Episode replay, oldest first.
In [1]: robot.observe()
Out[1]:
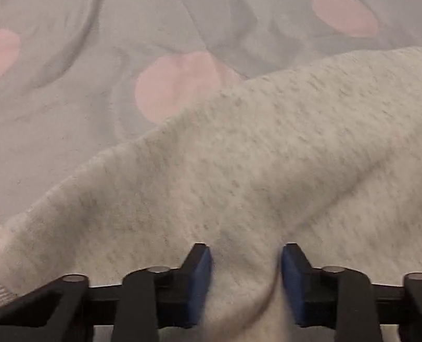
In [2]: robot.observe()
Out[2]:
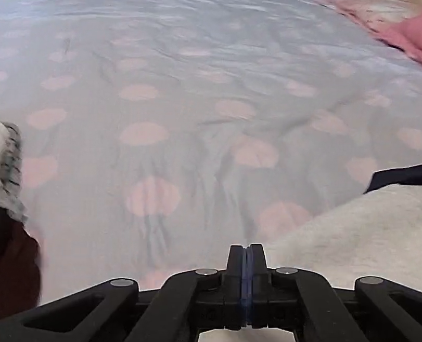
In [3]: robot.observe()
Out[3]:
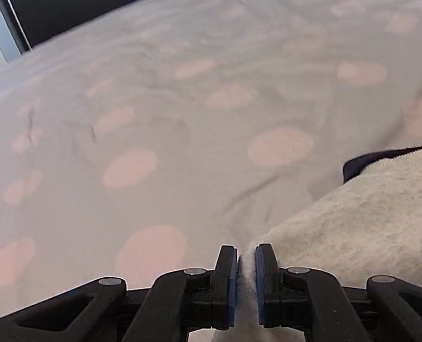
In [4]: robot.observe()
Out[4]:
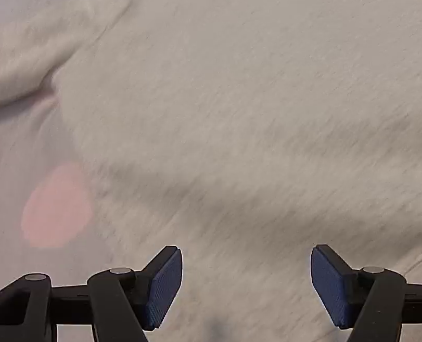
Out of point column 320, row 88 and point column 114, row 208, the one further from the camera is point column 320, row 88.
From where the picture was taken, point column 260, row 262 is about 232 mm away.
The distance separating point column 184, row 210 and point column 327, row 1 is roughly 298 mm.
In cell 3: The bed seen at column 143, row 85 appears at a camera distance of 657 mm.
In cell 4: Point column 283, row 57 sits 342 mm from the camera.
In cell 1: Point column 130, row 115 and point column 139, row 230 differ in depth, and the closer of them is point column 139, row 230.
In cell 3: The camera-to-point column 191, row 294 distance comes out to 102 mm.
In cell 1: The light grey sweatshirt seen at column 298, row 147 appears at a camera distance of 159 mm.
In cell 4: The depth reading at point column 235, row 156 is 280 mm.
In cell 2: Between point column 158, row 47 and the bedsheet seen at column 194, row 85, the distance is 180 mm.
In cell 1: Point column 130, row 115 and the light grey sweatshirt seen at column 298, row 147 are 123 mm apart.
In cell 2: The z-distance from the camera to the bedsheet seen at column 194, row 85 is 672 mm.
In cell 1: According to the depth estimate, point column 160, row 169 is 161 mm from the camera.
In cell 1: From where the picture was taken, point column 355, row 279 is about 96 mm away.
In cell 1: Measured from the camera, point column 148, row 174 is 160 mm away.
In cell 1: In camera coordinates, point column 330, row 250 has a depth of 152 mm.
